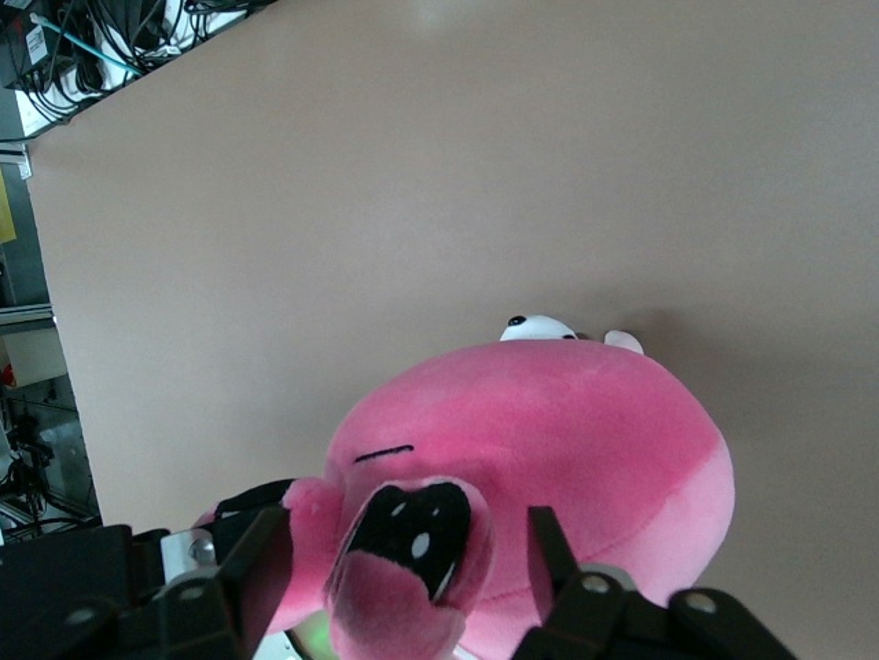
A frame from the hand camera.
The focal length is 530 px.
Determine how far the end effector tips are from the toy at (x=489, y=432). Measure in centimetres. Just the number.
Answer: 4.1
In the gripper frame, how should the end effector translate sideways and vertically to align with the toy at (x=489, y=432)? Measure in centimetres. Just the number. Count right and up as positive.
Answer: (2.7, 2.3)
